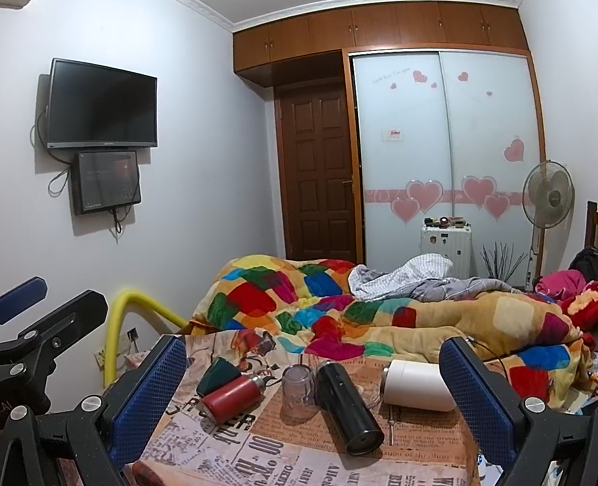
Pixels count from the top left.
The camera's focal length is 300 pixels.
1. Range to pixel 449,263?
I'd estimate 122.5cm.
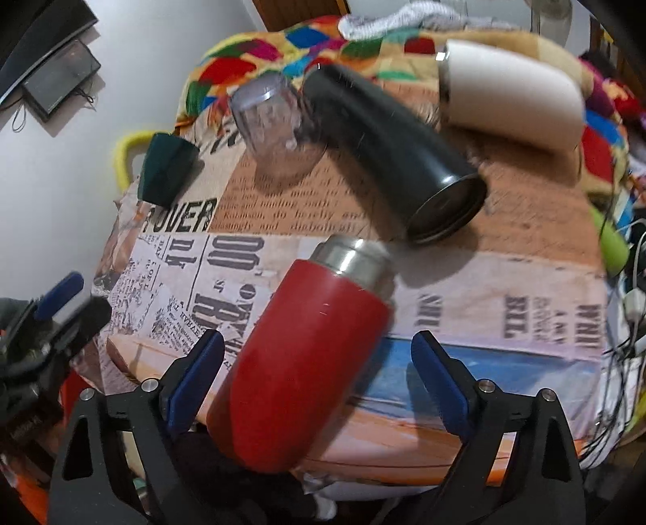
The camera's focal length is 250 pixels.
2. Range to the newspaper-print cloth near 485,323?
I'd estimate 12.2cm.
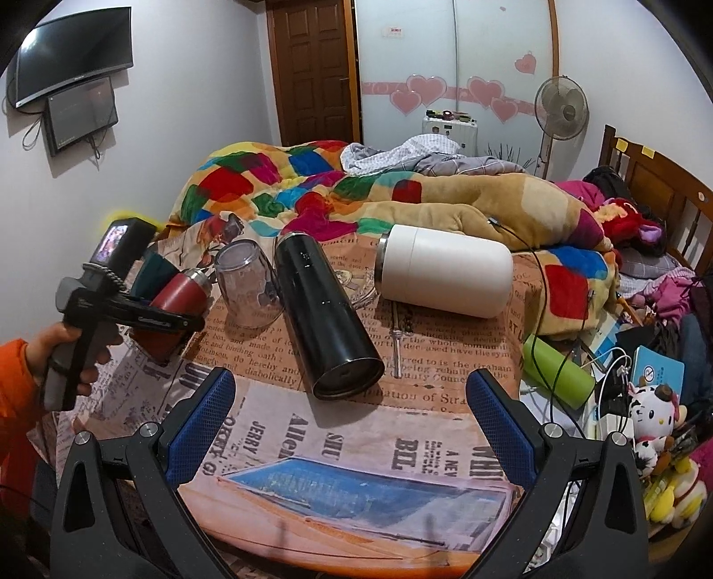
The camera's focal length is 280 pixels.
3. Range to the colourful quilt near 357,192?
I'd estimate 72.4cm.
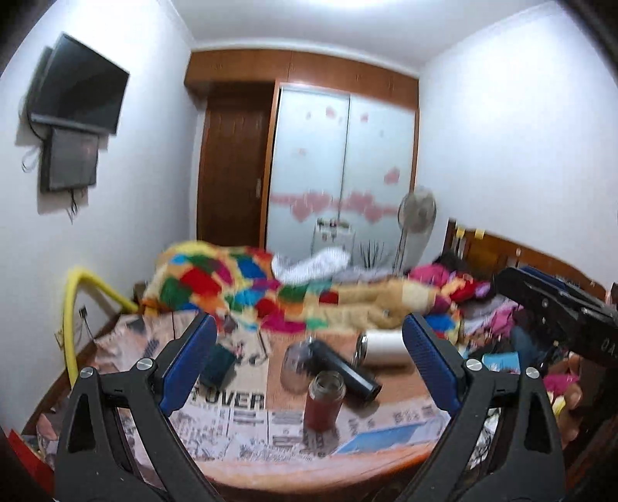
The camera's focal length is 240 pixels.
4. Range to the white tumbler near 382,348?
I'd estimate 48.4cm.
